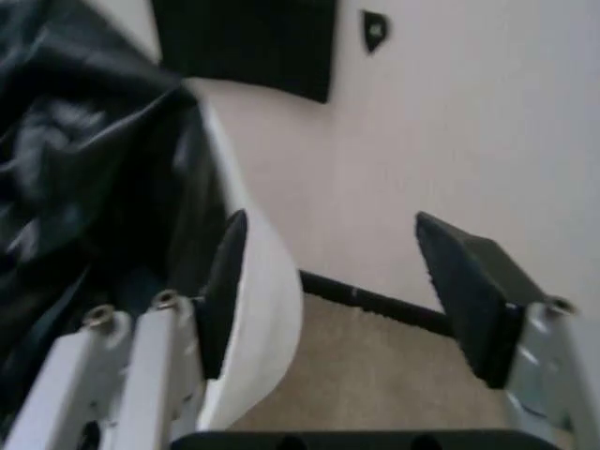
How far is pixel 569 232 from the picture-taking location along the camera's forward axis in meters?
0.501

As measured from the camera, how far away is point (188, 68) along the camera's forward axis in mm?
532

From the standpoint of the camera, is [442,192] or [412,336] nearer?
[442,192]

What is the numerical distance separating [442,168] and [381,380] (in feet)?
1.214

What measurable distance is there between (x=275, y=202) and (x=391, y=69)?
31.8 centimetres

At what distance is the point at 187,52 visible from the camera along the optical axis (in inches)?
20.23

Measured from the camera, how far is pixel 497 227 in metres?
0.535

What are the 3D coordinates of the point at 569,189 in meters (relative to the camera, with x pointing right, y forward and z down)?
(0.429, 0.468, -0.043)

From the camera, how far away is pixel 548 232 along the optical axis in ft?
1.678

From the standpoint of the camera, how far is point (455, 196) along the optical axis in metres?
0.530

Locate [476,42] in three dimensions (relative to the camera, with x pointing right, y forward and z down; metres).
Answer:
(0.248, 0.411, -0.188)

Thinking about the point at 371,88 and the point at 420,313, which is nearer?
the point at 371,88

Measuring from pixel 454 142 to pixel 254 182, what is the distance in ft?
1.270

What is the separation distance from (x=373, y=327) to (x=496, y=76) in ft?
1.570

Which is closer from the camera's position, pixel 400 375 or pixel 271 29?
pixel 271 29

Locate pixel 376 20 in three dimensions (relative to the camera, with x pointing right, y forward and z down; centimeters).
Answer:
(11.6, 43.3, -22.1)

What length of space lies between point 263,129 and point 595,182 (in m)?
0.540

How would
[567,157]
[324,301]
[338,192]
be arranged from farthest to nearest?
[324,301] > [338,192] > [567,157]

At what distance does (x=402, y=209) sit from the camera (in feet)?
1.909

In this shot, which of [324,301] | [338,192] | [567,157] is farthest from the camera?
[324,301]

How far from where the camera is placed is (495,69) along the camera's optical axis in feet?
1.374

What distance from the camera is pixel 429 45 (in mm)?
429

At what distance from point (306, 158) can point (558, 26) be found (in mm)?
388
